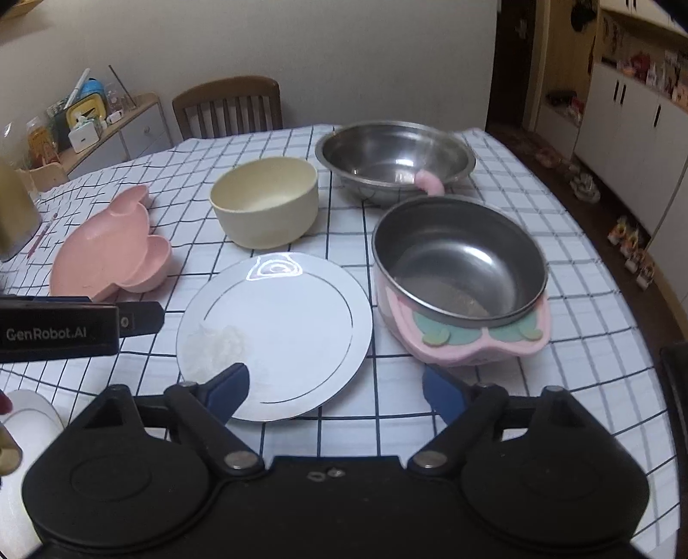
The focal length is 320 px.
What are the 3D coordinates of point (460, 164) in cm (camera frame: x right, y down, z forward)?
(14.4, -15.2, 33.8)

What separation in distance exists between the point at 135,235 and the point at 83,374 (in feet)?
0.611

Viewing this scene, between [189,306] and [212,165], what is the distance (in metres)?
0.311

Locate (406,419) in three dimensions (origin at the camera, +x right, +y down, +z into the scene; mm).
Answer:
(46, 85, 200)

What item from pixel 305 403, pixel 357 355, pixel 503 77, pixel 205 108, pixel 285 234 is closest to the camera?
pixel 305 403

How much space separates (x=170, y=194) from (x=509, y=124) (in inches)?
122.46

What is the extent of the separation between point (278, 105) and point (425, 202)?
914 mm

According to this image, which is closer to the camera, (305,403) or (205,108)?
(305,403)

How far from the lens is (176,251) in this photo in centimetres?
32.9

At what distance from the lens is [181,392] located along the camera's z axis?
0.083m

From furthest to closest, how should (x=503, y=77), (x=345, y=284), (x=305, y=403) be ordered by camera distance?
(x=503, y=77) → (x=345, y=284) → (x=305, y=403)

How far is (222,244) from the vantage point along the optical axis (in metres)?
0.331

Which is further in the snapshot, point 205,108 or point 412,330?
point 205,108

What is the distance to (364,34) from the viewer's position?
82.5cm

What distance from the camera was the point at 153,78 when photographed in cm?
87.2

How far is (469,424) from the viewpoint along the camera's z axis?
6.9 cm

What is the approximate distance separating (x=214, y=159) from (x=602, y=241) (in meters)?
1.970

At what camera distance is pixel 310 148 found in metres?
0.471

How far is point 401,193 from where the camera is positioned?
0.313 m

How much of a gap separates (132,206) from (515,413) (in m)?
0.477

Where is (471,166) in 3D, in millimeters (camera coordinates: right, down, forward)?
(148, -141, 315)

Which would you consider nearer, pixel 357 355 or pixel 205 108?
pixel 357 355

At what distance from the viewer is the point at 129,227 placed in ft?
1.161
